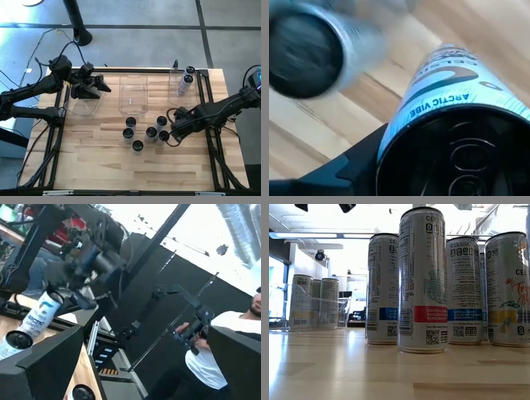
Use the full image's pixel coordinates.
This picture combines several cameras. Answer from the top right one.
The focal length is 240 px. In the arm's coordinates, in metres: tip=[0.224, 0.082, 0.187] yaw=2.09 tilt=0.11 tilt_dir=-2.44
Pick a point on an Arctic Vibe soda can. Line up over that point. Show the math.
Arctic Vibe soda can: pixel (463, 131)
Going straight down, the gripper lands at: (457, 131)
Error right in the image ≈ -0.002 m
Error up in the image ≈ 0.017 m
Image right, in the arm's axes = (cos(yaw), sin(yaw)) = (cos(2.09), sin(2.09)) = (-0.496, 0.868)
Image up, in the arm's axes = (-sin(yaw), cos(yaw)) = (-0.868, -0.496)
Move = error right × image right + error up × image up = -0.002 × (-0.496, 0.868) + 0.017 × (-0.868, -0.496) = (-0.014, -0.010) m
New position = tip + move = (0.224, 0.082) + (-0.014, -0.010) = (0.210, 0.072) m
Distance to move = √((-0.014)² + (-0.010)²) = 0.017 m
Lined up to begin with (within 0.02 m)? 0.017 < 0.02, so yes
